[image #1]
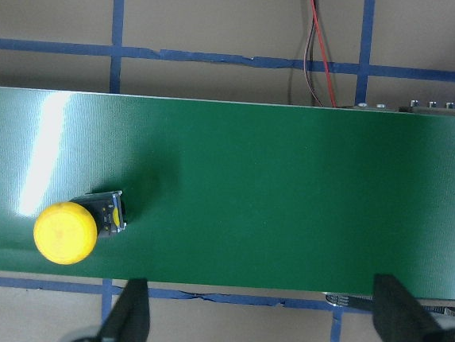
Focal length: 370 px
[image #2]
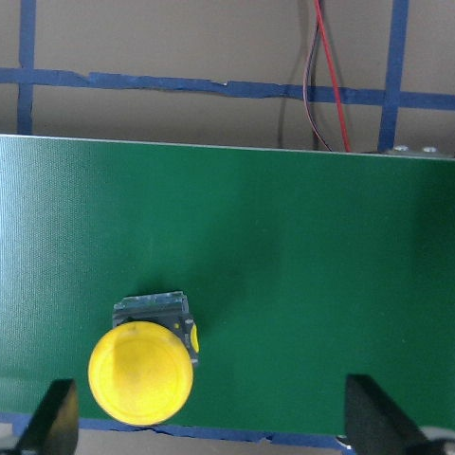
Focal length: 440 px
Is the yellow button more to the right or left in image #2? left
